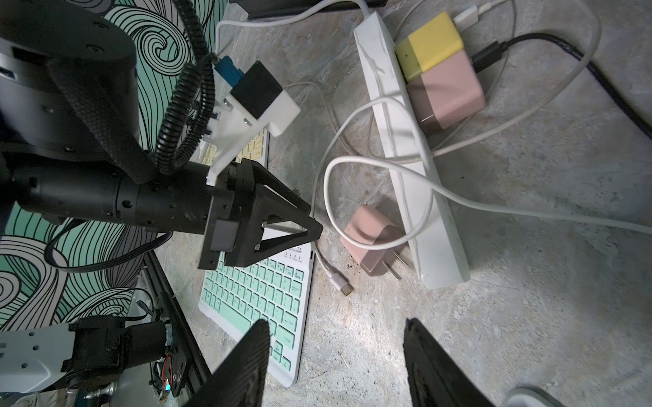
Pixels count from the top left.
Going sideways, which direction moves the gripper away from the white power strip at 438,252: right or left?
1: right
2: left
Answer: 2: left
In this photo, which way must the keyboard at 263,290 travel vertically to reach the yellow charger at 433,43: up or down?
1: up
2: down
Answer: 1: up
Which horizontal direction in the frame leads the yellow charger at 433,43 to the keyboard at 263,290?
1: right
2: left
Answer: 2: left
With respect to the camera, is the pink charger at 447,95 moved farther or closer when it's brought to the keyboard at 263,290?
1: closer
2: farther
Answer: 2: farther
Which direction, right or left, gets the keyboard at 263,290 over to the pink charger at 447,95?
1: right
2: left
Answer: 1: right
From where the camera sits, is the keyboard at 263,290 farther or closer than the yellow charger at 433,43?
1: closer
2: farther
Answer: 2: farther
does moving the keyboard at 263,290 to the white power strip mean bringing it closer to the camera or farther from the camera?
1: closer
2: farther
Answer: 1: closer
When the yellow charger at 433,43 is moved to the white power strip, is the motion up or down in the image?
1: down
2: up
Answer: 1: down
